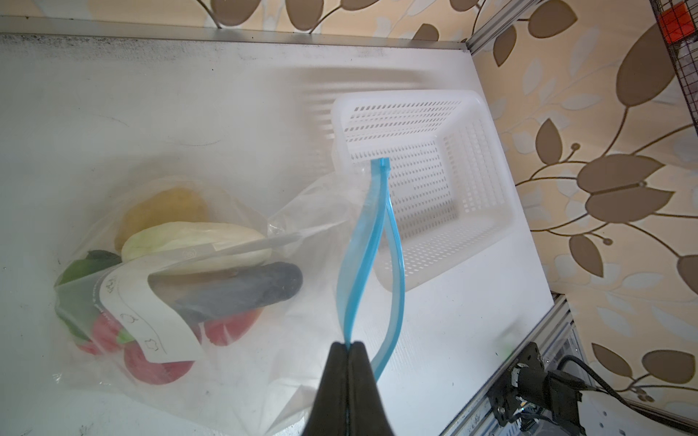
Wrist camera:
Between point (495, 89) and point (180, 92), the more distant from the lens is point (495, 89).
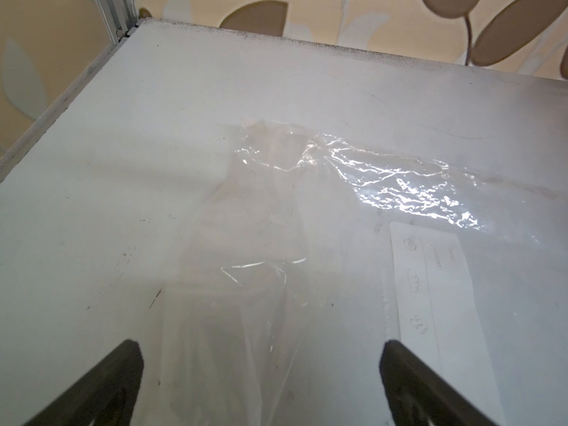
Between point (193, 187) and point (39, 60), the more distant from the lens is point (39, 60).
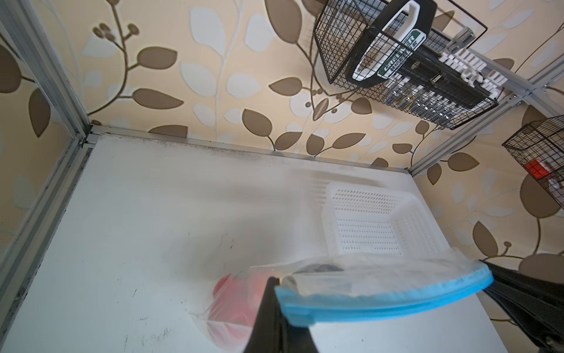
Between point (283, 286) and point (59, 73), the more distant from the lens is point (59, 73).
